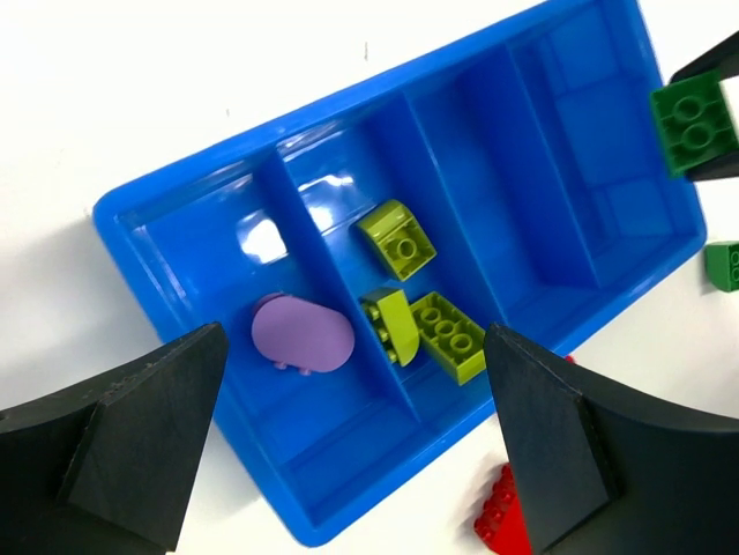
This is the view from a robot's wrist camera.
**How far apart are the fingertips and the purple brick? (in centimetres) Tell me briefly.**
The purple brick sits 12.5 cm from the gripper's fingertips.

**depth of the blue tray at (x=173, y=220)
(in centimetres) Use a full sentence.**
From where the picture was taken, the blue tray is about 26.7 cm away.

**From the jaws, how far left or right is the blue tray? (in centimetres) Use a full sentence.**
The off-center distance of the blue tray from the gripper centerline is 11.1 cm to the left.

